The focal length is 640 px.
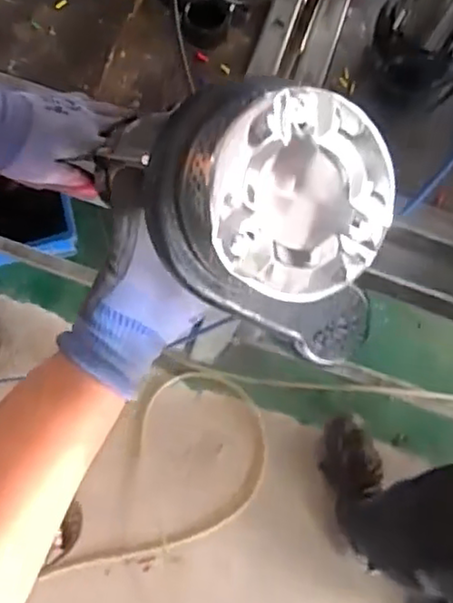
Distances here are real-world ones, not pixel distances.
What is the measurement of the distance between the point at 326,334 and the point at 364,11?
576 millimetres

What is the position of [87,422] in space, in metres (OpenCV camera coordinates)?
(-0.082, 0.067, 0.388)

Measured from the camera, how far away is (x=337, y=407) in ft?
4.89

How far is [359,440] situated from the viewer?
136.9cm

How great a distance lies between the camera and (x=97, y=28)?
73.3 cm

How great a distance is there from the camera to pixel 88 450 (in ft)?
1.30

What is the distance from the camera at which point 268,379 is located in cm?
131.8

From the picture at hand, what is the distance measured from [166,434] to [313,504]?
1.056 ft

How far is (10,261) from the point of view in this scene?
140.3cm

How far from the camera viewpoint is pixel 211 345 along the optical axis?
4.182 feet

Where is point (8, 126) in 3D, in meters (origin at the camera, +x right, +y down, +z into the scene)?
(-0.180, -0.145, 0.500)

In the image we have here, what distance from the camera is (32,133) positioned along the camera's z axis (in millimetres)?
509

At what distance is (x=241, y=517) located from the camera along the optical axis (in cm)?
139.2

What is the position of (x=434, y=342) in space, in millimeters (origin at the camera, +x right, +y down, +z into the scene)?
(460, 75, 1521)

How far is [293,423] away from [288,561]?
25.1 cm
